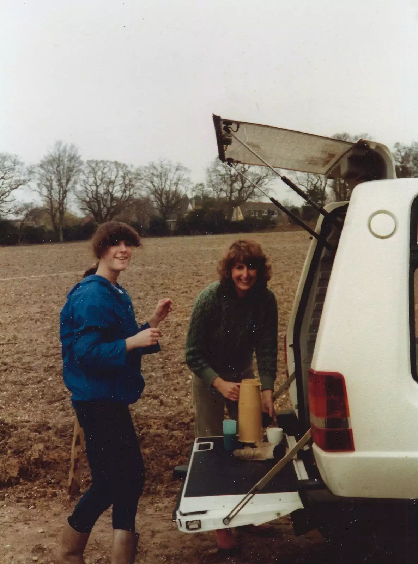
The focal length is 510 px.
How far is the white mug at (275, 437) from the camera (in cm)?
278.5
